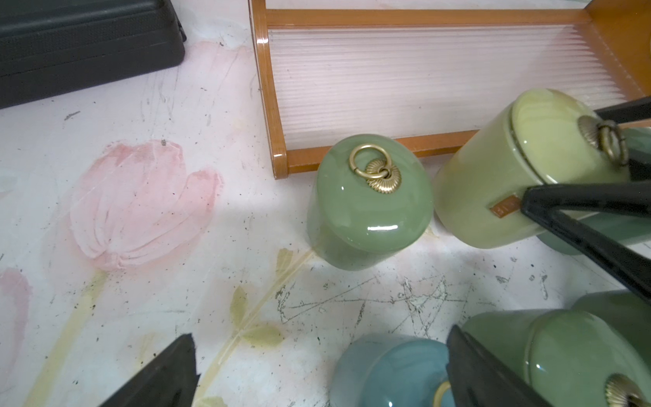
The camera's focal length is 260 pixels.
Question: Which object lies further away from the lens, the sage green canister at x=372, y=200 or the flat black case at x=57, y=42?
Answer: The flat black case.

Question: Estimate how far from the lens the point at x=75, y=318 is.
Answer: 17.7cm.

Question: Could you figure out which of the point at x=481, y=205 and the point at x=330, y=137 is farther away?
Answer: The point at x=330, y=137.

Question: Guess how far the point at x=549, y=50 is from the lens.
Answer: 36.6cm.

Question: Guess how far the point at x=542, y=80 is from the lens.
Answer: 34.0cm.

Question: What is the distance between the sage green canister at x=372, y=200 and the flat black case at x=57, y=42, measured point to point?
Answer: 26.4cm.

Question: How far apart are the point at x=549, y=50 and the point at x=330, y=137 in real space, point to point?
Answer: 35.5cm.

